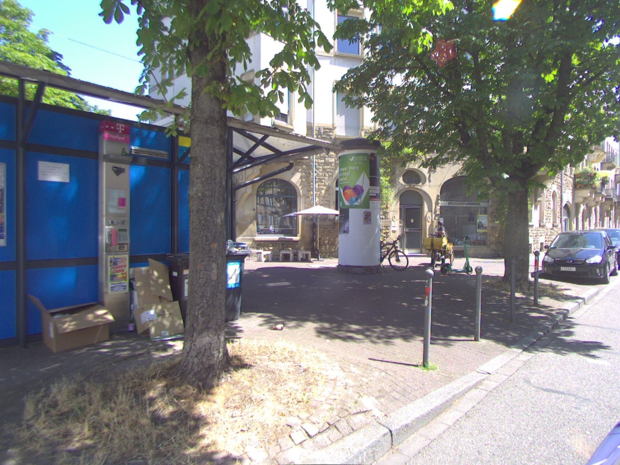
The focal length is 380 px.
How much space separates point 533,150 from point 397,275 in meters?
4.63

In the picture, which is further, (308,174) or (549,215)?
(549,215)

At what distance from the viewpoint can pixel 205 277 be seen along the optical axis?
558 cm

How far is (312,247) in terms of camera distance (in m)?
17.0

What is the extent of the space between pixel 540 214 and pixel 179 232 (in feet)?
70.7

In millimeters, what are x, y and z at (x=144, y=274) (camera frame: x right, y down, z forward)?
(-2109, 518, 5014)

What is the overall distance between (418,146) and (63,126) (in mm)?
7401

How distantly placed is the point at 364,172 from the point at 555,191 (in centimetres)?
1903

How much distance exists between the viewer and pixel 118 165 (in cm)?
484

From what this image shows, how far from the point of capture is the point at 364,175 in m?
11.8

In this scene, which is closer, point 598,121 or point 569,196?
point 598,121

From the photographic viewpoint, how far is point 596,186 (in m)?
28.6

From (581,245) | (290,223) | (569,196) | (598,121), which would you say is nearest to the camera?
(598,121)

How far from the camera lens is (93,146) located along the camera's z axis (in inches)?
193

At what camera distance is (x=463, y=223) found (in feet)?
70.2

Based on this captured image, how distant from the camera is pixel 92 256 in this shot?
4899 mm

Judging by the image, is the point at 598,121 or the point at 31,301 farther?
the point at 598,121

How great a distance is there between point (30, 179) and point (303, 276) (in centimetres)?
726

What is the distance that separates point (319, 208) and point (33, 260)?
11.4 meters

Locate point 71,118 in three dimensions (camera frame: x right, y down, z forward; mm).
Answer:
(-2861, -1319, 4719)

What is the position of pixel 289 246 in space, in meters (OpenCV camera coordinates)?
(-0.89, 0.57, 16.87)

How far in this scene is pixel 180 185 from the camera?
5695 mm

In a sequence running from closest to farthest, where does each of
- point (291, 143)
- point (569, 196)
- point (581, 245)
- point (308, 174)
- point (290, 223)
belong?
point (291, 143) < point (581, 245) < point (308, 174) < point (290, 223) < point (569, 196)
